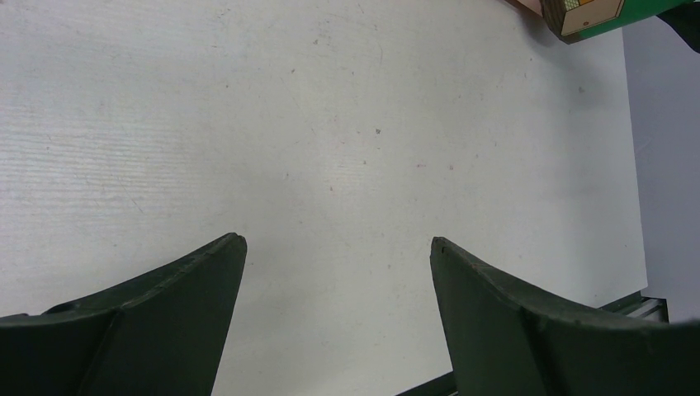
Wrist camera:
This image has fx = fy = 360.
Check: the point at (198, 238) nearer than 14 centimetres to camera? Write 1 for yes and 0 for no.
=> 0
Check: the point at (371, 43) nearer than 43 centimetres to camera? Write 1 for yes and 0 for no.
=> 1
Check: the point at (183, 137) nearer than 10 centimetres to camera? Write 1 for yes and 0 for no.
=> 0
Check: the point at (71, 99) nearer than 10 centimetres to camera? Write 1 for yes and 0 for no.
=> 0
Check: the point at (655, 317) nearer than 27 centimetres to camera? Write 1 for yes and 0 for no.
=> 0
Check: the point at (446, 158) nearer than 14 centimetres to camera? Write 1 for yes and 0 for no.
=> 0
